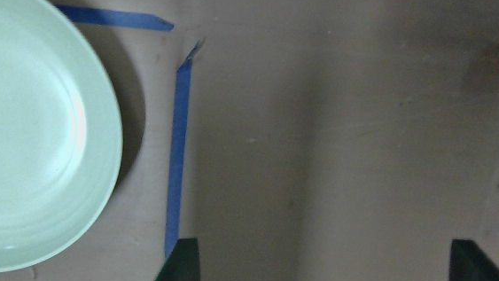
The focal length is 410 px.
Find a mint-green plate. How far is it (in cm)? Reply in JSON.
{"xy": [58, 112], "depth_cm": 27.2}
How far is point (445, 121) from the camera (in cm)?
29.6
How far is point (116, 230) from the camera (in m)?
0.299
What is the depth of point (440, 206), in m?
0.312
